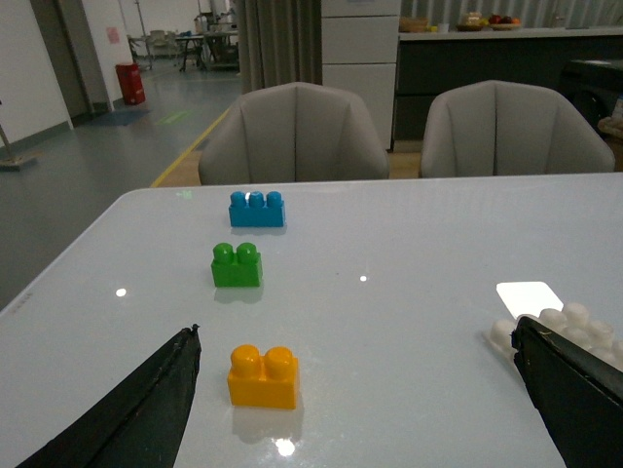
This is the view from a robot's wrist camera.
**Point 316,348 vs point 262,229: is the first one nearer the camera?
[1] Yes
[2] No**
[1]

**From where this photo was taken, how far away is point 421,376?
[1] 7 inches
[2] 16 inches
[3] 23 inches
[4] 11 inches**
[2]

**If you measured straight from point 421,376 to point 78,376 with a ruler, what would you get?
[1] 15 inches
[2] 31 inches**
[1]

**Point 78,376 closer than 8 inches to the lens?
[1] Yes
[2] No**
[2]

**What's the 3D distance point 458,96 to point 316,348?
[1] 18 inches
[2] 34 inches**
[2]

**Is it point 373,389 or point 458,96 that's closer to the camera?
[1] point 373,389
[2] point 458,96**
[1]

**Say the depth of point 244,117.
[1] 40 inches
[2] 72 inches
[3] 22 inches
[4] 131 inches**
[1]

